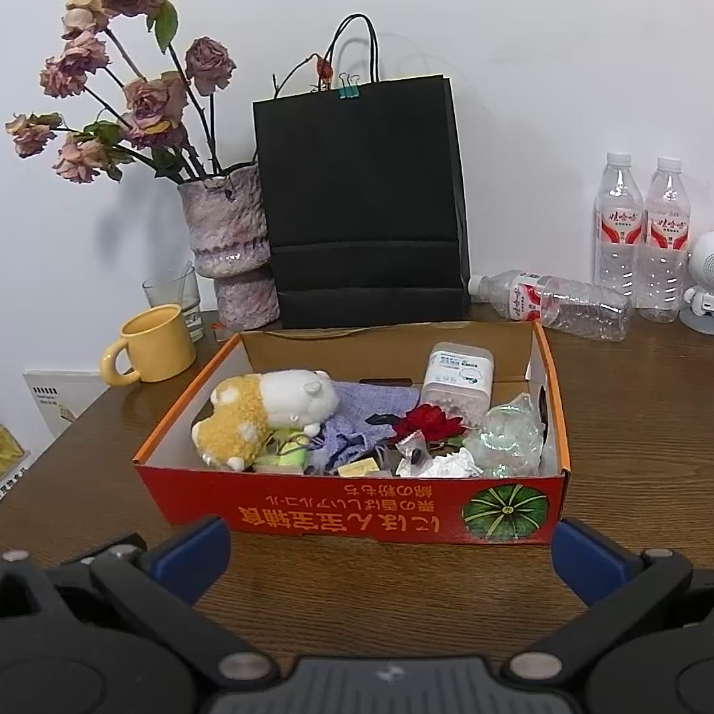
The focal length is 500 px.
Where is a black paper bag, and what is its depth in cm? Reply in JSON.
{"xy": [359, 168], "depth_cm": 55.0}
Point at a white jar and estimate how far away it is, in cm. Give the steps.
Location: (459, 372)
Edges: (425, 376), (490, 390)
Span in the image = sqrt((490 - 425)**2 + (390 - 376)**2) = 66 px
True span ~ 6.1 cm
Depth = focal length * true span / span in the image = 500 * 6.1 / 66 = 46.2 cm
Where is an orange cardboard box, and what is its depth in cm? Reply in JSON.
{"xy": [482, 511], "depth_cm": 32.4}
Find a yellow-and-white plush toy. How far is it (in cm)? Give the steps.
Location: (252, 405)
Edges: (194, 443), (329, 379)
Span in the image = sqrt((329 - 194)**2 + (443 - 379)**2) = 149 px
True span ~ 13.2 cm
Depth = focal length * true span / span in the image = 500 * 13.2 / 149 = 44.3 cm
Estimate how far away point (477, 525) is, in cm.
33.4
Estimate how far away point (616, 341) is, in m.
0.57
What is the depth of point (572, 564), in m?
0.12
